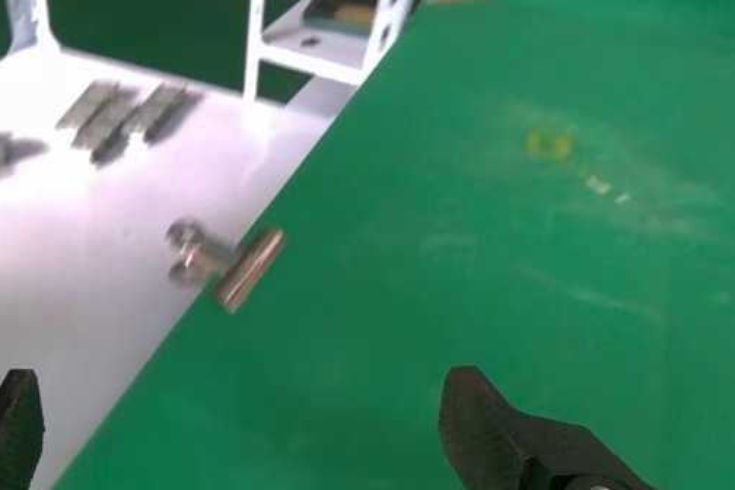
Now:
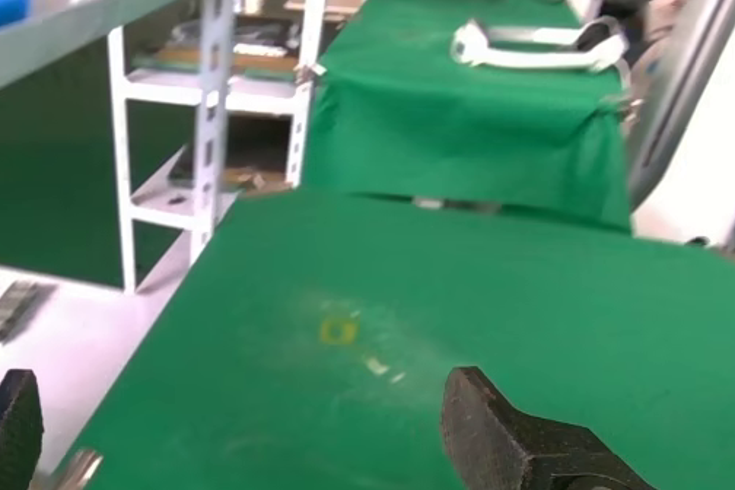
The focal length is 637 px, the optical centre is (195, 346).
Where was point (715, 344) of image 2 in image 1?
out of view
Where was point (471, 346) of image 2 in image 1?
[709, 174]
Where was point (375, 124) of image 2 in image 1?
out of view
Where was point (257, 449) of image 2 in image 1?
[457, 252]
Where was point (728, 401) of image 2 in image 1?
out of view
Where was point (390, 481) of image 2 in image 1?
[614, 300]
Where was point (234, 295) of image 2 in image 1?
[425, 96]
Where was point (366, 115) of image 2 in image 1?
out of view
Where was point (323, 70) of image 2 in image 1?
out of view
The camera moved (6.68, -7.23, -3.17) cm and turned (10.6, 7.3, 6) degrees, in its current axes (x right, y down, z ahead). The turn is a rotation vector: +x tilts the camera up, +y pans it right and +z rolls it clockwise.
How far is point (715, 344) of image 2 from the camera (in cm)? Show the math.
Same point in image 1: out of view, so can't triangulate
Estimated depth ≈ 56.4 cm
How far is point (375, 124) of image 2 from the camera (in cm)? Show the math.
Same point in image 1: out of view, so can't triangulate
Estimated depth ≈ 137.1 cm
